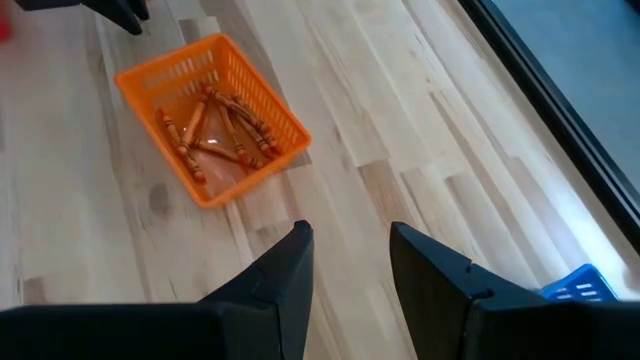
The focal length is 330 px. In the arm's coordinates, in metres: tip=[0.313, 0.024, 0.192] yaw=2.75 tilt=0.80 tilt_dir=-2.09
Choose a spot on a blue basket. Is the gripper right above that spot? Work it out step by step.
Blue basket: pixel (583, 286)
Spot straight below the gripper: (309, 294)
Offset right in the image ≈ 0.251 m
Offset up in the image ≈ 0.006 m
Image right, in the arm's axes = (cos(yaw), sin(yaw)) = (cos(2.75), sin(2.75)) = (-0.924, 0.382)
Image up, in the arm's axes = (-sin(yaw), cos(yaw)) = (-0.382, -0.924)
Move = offset right × image right + offset up × image up = 0.251 × (-0.924, 0.382) + 0.006 × (-0.382, -0.924) = (-0.234, 0.090) m
New position = tip + move = (0.313, 0.024) + (-0.234, 0.090) = (0.079, 0.114) m
Distance to move = √((-0.234)² + 0.090²) = 0.251 m
Lined up (within 0.02 m)? 0.251 ≥ 0.02, so no
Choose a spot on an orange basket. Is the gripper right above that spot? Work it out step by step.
Orange basket: pixel (158, 85)
Spot straight below the gripper: (309, 294)
Offset right in the image ≈ -0.156 m
Offset up in the image ≈ 0.186 m
Image right, in the arm's axes = (cos(yaw), sin(yaw)) = (cos(2.75), sin(2.75)) = (-0.924, 0.382)
Image up, in the arm's axes = (-sin(yaw), cos(yaw)) = (-0.382, -0.924)
Move = offset right × image right + offset up × image up = -0.156 × (-0.924, 0.382) + 0.186 × (-0.382, -0.924) = (0.073, -0.231) m
New position = tip + move = (0.313, 0.024) + (0.073, -0.231) = (0.386, -0.207) m
Distance to move = √(0.073² + (-0.231)²) = 0.242 m
Lined up (within 0.02 m)? 0.242 ≥ 0.02, so no
